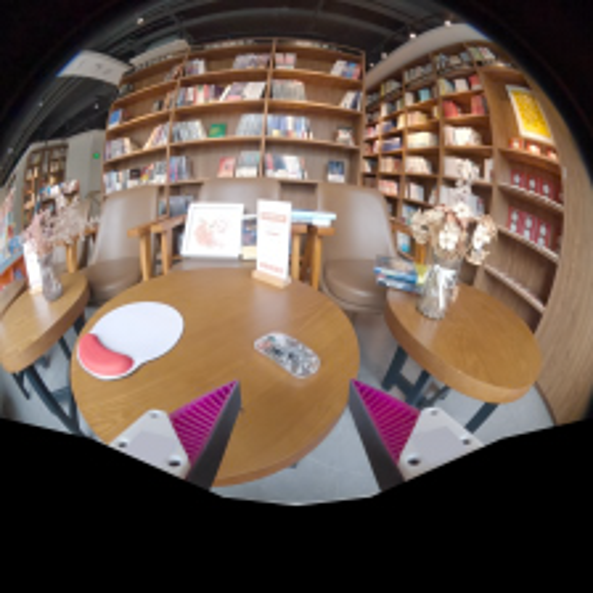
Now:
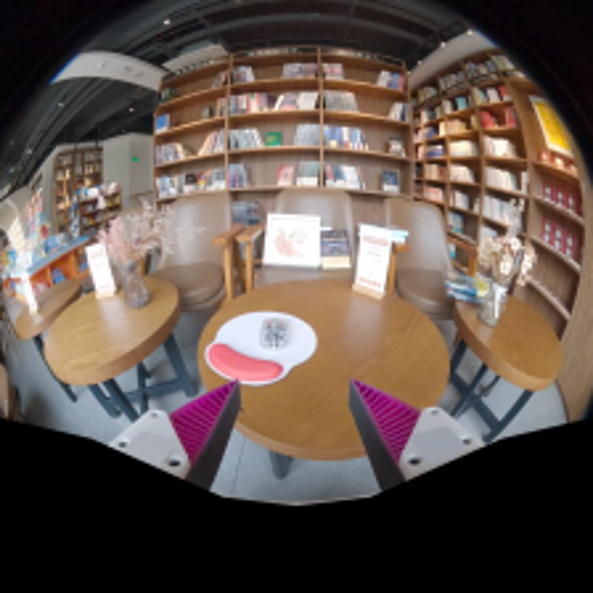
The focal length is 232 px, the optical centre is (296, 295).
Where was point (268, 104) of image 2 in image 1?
[215, 96]
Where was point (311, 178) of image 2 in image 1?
[250, 169]
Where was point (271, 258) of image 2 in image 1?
[190, 249]
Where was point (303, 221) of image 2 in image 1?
[225, 209]
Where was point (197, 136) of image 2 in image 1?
[145, 130]
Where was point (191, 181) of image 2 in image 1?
[136, 175]
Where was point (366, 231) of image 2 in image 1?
[264, 208]
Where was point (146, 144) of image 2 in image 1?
[108, 140]
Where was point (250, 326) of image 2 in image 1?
[124, 318]
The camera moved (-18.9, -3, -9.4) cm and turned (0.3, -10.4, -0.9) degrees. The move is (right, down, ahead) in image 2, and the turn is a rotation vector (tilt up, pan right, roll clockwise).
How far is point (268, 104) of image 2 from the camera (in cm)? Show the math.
Same point in image 1: (215, 96)
Lens distortion: too large to triangulate
Depth by eye ≈ 160.8 cm
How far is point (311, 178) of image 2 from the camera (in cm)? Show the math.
Same point in image 1: (250, 169)
Lens distortion: too large to triangulate
Depth by eye ≈ 193.8 cm
